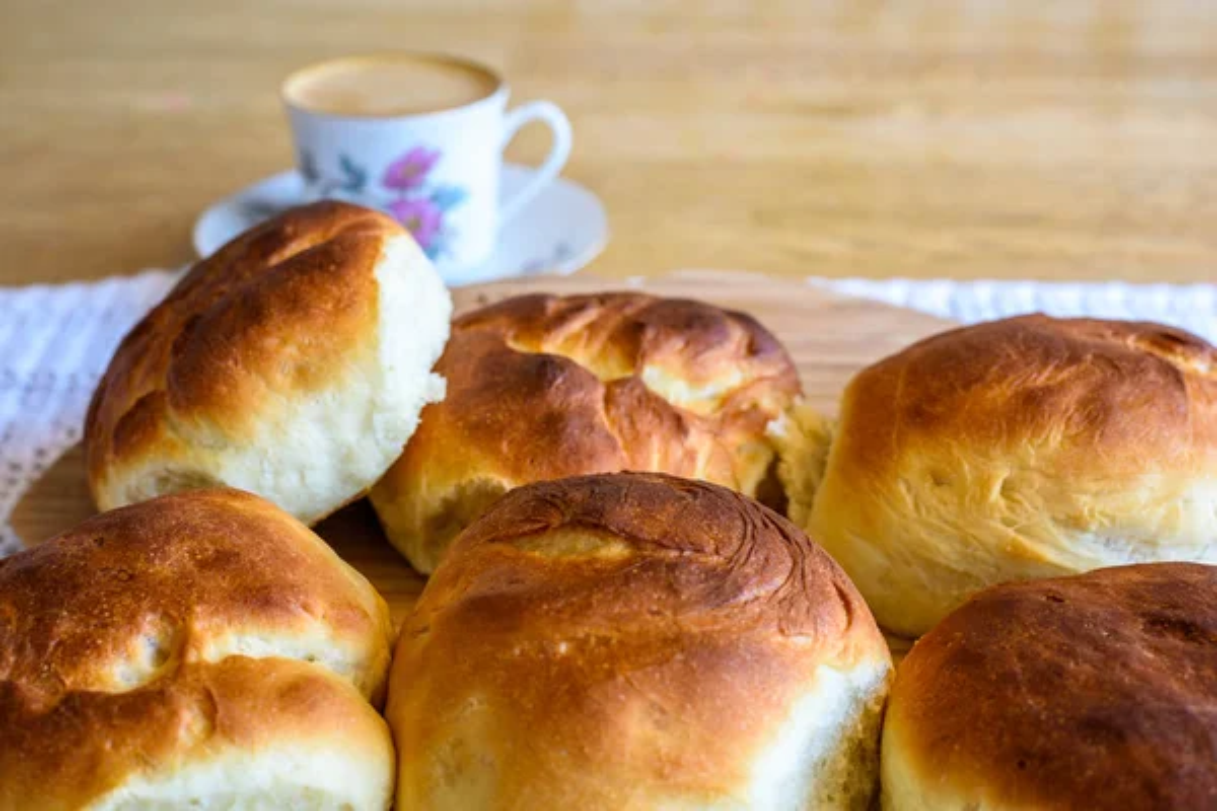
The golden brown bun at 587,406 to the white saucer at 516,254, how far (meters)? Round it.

0.18

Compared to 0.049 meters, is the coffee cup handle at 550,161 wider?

no

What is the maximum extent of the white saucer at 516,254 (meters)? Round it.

0.13

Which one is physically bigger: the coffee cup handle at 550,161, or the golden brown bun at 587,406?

golden brown bun

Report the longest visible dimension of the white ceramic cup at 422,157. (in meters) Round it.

0.08

